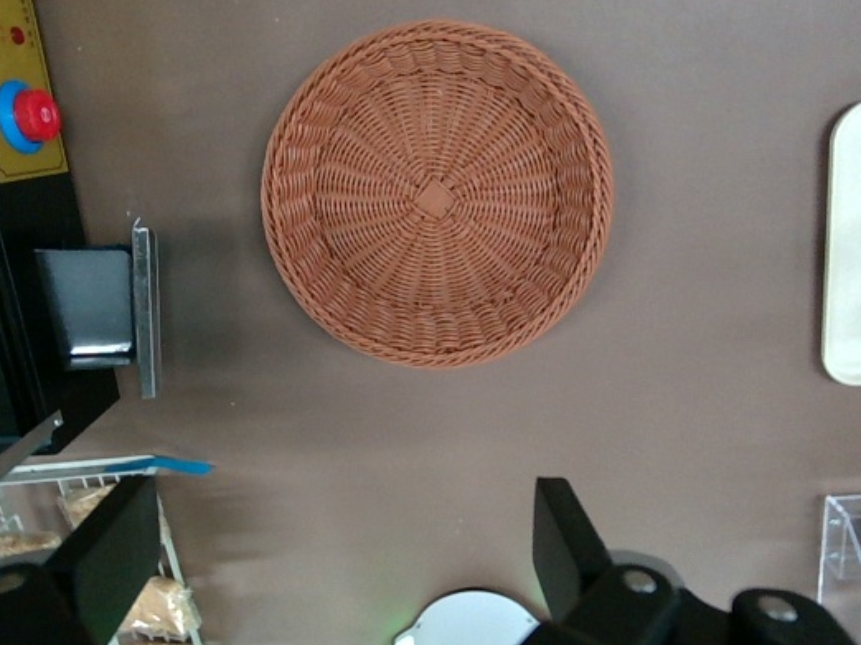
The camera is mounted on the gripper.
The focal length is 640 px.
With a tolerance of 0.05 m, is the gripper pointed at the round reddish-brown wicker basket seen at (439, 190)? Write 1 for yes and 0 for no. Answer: 0
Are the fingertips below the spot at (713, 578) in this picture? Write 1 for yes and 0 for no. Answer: 0.
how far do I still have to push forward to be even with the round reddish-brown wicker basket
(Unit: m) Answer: 0.42 m.
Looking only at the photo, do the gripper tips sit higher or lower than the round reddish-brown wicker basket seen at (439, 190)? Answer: Lower.
